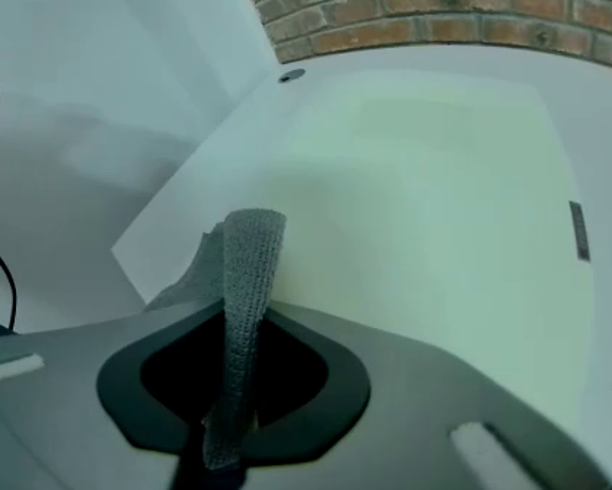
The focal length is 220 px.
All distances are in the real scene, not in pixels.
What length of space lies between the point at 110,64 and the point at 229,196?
31.5cm

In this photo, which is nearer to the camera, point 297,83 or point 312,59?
point 297,83

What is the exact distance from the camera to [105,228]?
296 mm

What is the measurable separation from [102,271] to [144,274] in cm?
20.3

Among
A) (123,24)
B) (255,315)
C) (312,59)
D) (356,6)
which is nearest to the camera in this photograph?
(255,315)

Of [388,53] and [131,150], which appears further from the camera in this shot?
[388,53]

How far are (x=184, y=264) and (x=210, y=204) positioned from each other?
0.090 meters

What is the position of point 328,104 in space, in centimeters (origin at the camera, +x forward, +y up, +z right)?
(31.3, 22.1, 4.7)

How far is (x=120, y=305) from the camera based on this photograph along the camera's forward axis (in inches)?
14.88

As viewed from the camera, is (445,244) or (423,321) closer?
(423,321)

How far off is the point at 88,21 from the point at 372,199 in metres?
0.498

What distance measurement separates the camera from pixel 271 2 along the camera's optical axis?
1.033 feet

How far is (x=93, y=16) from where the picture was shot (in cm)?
11.5

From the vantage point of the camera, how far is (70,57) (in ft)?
0.408

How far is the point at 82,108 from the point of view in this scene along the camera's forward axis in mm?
180

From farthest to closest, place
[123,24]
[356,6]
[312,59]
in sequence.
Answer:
[312,59], [356,6], [123,24]

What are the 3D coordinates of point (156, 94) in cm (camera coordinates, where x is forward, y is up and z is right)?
(27.1, 27.0, -26.1)

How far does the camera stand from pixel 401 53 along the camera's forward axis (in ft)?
1.097

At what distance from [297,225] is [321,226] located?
2.4cm

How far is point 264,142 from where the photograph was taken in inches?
12.16

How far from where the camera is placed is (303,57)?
0.440 meters

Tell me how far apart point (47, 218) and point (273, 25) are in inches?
25.72

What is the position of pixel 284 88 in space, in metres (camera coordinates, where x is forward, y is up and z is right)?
(0.389, 0.327, -0.029)
